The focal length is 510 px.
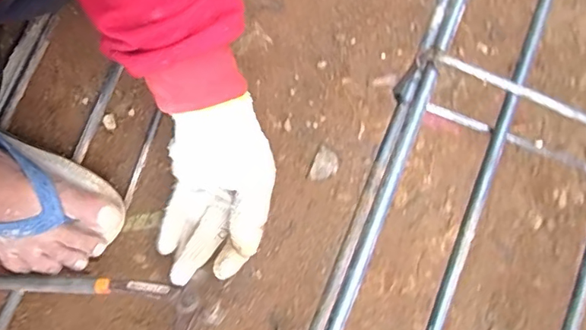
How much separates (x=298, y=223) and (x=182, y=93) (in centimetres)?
18.5

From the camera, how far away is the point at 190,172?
1.373 ft

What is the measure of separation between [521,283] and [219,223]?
287 mm

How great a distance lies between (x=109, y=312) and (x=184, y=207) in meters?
0.126

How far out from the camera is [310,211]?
49.8cm

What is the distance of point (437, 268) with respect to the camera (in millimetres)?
513

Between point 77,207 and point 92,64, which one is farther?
point 92,64

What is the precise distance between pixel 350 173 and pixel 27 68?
33.4 cm

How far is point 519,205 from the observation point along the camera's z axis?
49.9 centimetres

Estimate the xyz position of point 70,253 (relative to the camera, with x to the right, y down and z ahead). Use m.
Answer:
(-0.198, 0.079, 0.448)

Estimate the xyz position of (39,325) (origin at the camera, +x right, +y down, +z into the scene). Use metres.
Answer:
(-0.232, 0.146, 0.464)

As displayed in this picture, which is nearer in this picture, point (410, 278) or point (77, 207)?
point (77, 207)

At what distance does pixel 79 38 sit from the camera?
1.652 feet

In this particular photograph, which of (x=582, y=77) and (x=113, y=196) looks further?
(x=582, y=77)

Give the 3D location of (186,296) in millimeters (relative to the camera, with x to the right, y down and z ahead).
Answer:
(-84, 103, 403)

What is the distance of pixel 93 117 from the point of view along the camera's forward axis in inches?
19.36

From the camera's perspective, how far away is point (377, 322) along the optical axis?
509mm

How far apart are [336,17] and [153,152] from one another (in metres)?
0.232

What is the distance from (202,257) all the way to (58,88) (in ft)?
0.783

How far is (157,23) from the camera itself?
0.339 metres

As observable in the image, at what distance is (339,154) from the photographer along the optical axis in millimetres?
507
